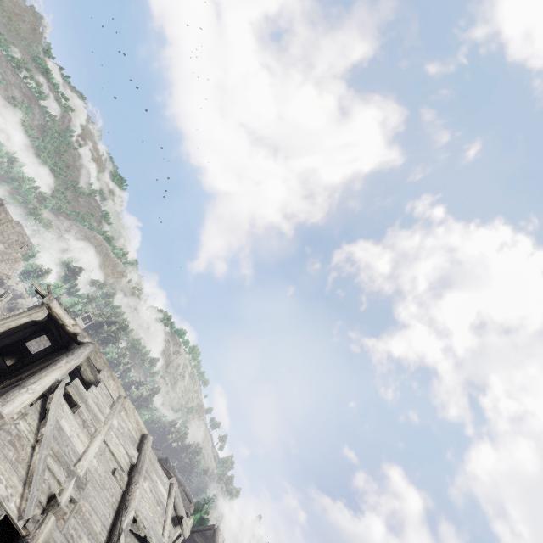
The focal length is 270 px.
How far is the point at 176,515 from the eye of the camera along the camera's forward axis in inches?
470

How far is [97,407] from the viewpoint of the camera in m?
9.53

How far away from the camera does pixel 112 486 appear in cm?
837

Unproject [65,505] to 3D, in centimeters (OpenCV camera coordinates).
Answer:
(-491, 558, 648)

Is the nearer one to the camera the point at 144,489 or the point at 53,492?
the point at 53,492

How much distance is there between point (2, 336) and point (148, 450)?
8.94 metres

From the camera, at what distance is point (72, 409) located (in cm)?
1214

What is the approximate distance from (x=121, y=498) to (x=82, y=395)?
341 centimetres

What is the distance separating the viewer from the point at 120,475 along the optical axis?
29.3 ft

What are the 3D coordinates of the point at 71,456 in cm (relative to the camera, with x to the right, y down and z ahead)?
(-548, 508, 745)

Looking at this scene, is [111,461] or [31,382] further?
[111,461]

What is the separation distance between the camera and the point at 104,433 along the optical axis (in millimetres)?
9086

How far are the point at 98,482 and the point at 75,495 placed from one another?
4.12 ft

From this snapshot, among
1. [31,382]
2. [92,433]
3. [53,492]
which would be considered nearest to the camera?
[53,492]

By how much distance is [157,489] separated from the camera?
10.7 meters

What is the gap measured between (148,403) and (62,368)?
66.3 m

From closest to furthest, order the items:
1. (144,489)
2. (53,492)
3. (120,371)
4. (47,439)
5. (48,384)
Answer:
1. (53,492)
2. (47,439)
3. (48,384)
4. (144,489)
5. (120,371)

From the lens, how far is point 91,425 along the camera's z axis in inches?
348

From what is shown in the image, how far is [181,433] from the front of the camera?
257 ft

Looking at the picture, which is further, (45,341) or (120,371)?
(120,371)

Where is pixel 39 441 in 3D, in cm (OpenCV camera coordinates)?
(-560, 410, 655)

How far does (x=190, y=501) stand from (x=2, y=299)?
102 feet

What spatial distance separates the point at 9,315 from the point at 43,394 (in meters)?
34.5
